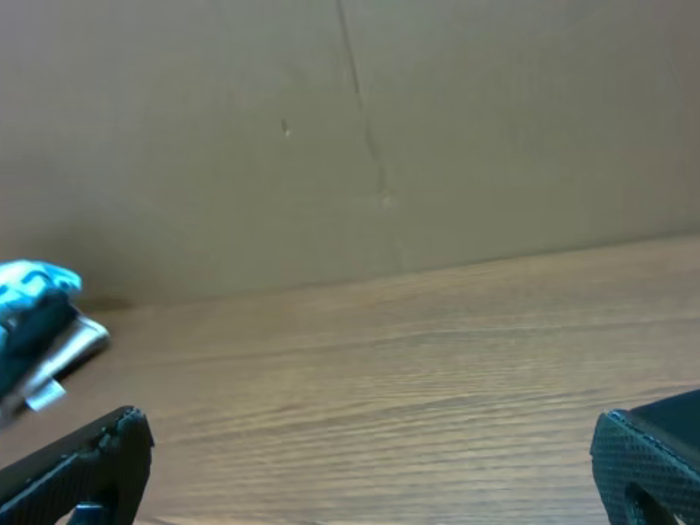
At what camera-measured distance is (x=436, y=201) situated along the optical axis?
1.954ft

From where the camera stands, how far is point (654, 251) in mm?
534

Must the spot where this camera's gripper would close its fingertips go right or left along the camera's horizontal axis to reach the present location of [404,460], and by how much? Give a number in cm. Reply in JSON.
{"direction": "right", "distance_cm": 3.8}

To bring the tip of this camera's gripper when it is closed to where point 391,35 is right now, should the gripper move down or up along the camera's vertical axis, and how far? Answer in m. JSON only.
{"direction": "up", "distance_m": 0.282}

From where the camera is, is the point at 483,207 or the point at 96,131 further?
the point at 96,131

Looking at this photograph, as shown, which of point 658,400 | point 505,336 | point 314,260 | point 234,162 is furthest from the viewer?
point 314,260

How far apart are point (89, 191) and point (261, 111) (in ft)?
0.996

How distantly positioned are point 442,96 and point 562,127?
0.458 feet

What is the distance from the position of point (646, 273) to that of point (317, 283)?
42.0 centimetres

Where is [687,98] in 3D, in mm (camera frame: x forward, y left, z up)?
(482, -359, 174)

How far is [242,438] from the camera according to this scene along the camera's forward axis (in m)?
0.434

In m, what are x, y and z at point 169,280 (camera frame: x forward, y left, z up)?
(0.751, 0.281, -0.028)

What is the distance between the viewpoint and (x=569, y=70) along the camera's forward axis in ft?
1.617

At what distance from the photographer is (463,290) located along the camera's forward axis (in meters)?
0.571

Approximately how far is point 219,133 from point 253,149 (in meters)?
0.047

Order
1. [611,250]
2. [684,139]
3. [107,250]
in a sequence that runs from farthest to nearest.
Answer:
[107,250]
[611,250]
[684,139]

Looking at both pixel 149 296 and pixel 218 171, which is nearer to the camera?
pixel 218 171

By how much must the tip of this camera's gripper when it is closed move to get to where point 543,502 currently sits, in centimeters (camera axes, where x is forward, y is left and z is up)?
(20.3, -12.0, -12.0)

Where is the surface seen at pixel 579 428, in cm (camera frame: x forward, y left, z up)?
(34.2, -17.0, -12.3)

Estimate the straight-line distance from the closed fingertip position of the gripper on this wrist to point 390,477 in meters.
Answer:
0.286

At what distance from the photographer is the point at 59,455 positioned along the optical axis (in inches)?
2.84

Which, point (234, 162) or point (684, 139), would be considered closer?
point (684, 139)

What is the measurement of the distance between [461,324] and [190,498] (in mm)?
303

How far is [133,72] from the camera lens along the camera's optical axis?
59.2cm

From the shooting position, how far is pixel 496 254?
614 millimetres

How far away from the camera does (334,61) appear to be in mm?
538

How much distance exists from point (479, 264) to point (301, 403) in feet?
0.989
